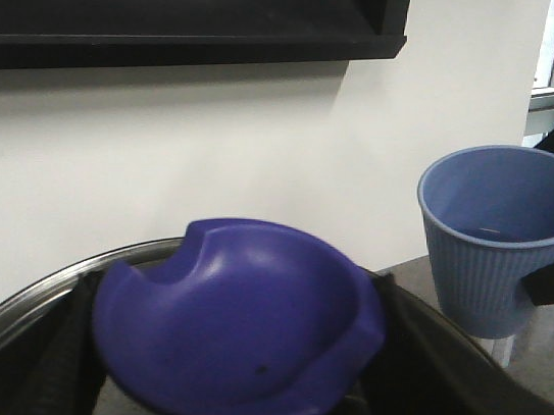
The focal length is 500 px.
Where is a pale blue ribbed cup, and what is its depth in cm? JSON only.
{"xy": [491, 200], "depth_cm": 31.0}
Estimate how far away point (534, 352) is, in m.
0.540
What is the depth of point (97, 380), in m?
0.095
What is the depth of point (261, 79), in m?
0.508
